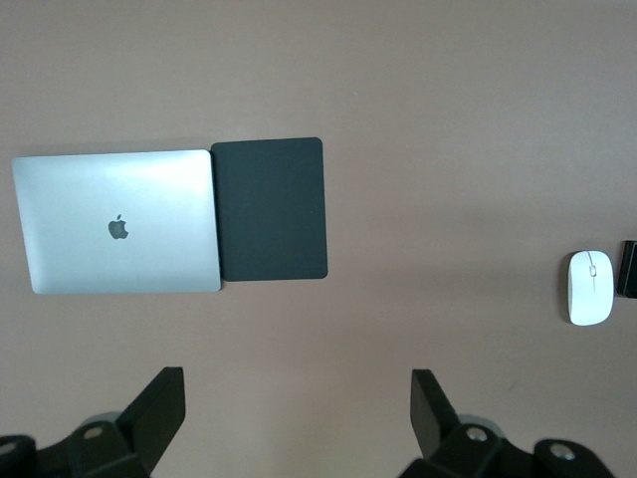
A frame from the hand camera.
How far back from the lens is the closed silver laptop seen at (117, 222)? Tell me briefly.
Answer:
I'd estimate 57.8 cm.
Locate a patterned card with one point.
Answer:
I can't find the patterned card in this picture.
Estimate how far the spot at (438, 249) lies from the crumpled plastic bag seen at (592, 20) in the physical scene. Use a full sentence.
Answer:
I don't see any crumpled plastic bag in this image.
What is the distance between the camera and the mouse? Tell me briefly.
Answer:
Roughly 55.0 cm from the viewpoint.
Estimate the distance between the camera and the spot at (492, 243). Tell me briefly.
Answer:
Somewhere near 56.9 cm.
